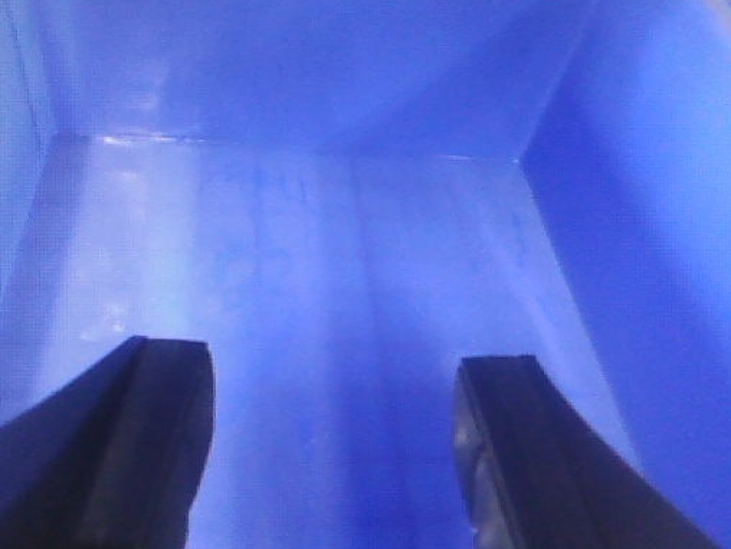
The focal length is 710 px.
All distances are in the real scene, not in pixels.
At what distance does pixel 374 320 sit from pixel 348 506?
0.10 metres

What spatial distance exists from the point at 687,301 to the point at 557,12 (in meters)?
0.18

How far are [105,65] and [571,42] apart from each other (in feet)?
0.87

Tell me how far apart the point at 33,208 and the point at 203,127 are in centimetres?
11.0

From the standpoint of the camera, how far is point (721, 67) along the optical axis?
300 millimetres

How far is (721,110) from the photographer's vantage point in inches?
11.75

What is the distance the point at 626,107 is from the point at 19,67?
0.31 m

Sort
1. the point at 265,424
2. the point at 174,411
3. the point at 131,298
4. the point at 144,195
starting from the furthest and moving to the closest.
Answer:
1. the point at 144,195
2. the point at 131,298
3. the point at 265,424
4. the point at 174,411

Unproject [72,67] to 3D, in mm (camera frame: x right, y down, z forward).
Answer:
(-163, -116, 385)

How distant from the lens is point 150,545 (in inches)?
3.13

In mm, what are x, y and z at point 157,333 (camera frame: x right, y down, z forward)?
(-103, 29, 352)

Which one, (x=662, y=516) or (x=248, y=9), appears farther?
(x=248, y=9)

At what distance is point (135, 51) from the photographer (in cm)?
38.5

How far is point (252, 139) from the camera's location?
0.44m

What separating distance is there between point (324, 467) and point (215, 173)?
196 mm

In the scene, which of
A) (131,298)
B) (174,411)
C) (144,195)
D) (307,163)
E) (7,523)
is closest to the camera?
(7,523)

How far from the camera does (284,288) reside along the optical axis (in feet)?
1.27

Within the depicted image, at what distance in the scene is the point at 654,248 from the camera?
1.113ft

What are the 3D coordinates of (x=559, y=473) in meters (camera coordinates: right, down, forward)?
(0.023, 0.024, 0.088)

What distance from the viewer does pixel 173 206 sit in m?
0.41

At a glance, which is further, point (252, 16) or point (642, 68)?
point (252, 16)

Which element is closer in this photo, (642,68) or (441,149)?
(642,68)

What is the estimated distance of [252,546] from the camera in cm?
29.5
